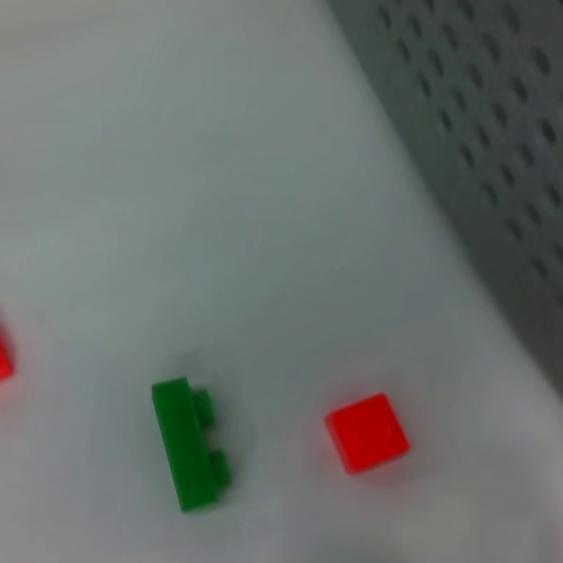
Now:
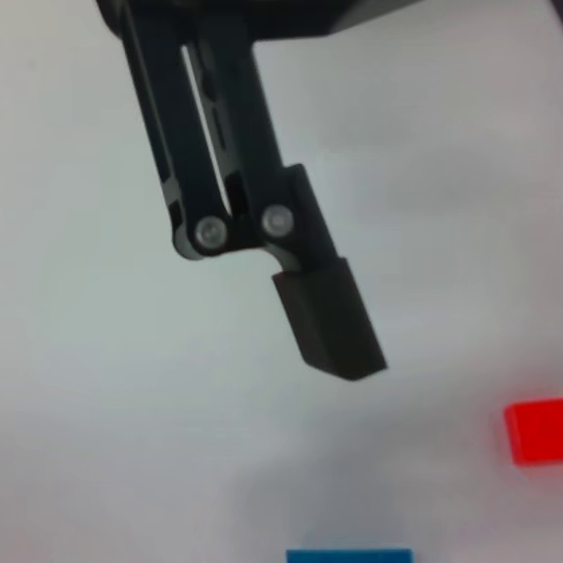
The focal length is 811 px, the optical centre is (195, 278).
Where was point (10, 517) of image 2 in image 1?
out of view
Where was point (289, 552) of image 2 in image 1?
out of view
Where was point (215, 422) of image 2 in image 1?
out of view
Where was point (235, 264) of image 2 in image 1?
out of view
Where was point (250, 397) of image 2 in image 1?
out of view
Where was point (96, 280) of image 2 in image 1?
out of view
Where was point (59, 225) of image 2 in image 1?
out of view
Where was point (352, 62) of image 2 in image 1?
out of view
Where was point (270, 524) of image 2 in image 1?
out of view
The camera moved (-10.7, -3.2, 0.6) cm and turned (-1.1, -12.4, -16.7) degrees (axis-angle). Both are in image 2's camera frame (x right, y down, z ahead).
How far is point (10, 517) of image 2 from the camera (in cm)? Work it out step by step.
Same point in image 1: out of view, so can't triangulate
Depth ~ 23.2 cm
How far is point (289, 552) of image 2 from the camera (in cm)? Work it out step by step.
Same point in image 1: out of view, so can't triangulate
Depth ~ 20.8 cm
